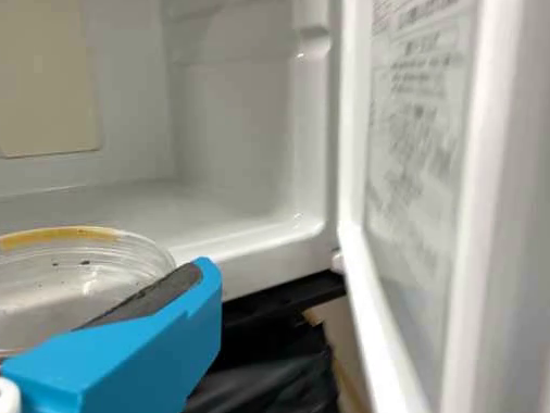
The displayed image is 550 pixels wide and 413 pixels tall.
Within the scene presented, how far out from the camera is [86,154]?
506 millimetres

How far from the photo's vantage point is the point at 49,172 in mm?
492

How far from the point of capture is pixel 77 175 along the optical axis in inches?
19.92

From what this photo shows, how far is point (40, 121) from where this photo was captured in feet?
1.561

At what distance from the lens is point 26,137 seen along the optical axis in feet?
1.553

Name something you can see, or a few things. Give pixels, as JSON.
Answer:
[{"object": "dish", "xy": [33, 287]}]

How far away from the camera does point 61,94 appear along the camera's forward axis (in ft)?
1.568

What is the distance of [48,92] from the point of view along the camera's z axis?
472mm
